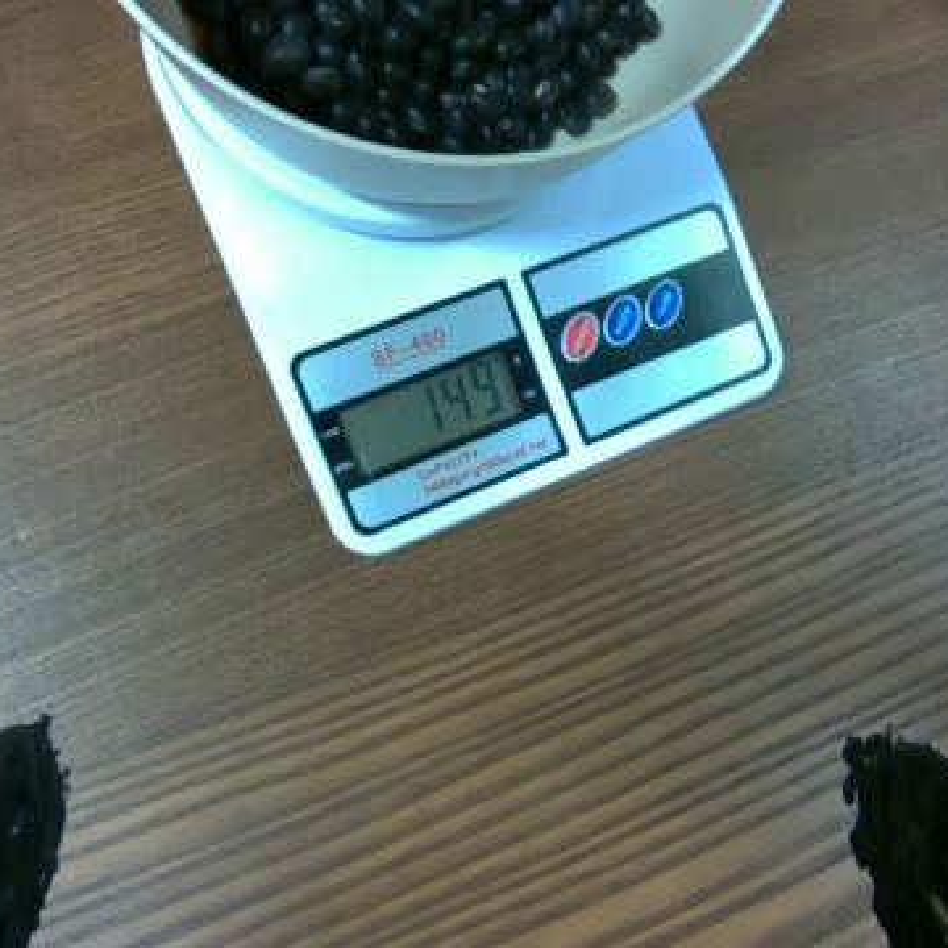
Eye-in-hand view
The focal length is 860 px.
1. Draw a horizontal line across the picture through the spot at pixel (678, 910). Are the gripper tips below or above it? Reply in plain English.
In the picture, the gripper tips are above the spot at pixel (678, 910).
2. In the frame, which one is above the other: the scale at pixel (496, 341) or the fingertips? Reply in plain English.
The scale at pixel (496, 341) appears above the fingertips in the frame.
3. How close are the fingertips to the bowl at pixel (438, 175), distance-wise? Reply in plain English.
The bowl at pixel (438, 175) sits 5.0 in from the gripper's fingertips.
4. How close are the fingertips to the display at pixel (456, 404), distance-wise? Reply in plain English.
The display at pixel (456, 404) sits 6.5 in from the gripper's fingertips.
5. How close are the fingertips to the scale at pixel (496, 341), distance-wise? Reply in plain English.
The scale at pixel (496, 341) sits 6.9 in from the gripper's fingertips.
